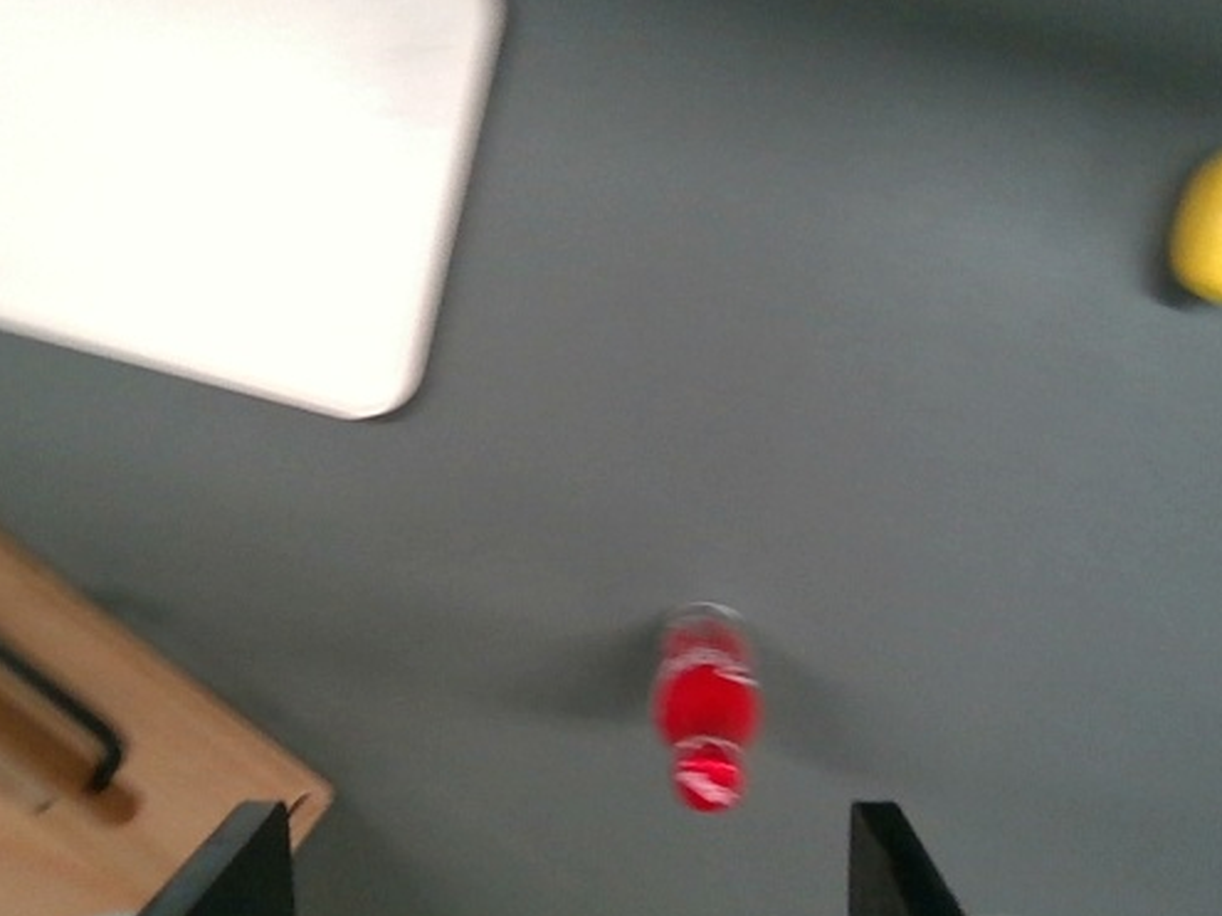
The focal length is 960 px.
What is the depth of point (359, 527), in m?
0.601
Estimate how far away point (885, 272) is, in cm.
55.4
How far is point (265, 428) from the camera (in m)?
0.591
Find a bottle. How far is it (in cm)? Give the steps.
Location: (702, 692)
Opposite edges: (652, 707), (759, 707)
Size in pixels = 759 - 652 = 107 px
True size ≈ 5.6 cm
Depth = focal length * true size / size in pixels = 960 * 5.6 / 107 = 50.2 cm
